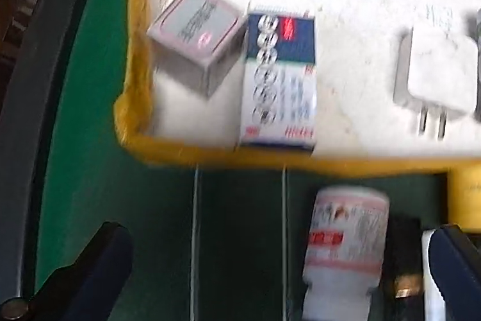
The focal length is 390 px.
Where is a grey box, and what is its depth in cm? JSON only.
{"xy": [193, 33], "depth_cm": 16.7}
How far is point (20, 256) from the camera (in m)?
0.153
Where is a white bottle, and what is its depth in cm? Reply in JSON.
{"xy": [343, 263], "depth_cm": 15.4}
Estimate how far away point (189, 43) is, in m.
0.165
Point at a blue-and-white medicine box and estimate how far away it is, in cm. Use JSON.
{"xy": [280, 78], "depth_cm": 17.9}
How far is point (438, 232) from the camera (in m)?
0.100
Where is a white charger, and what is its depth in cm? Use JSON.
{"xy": [433, 74], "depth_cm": 20.5}
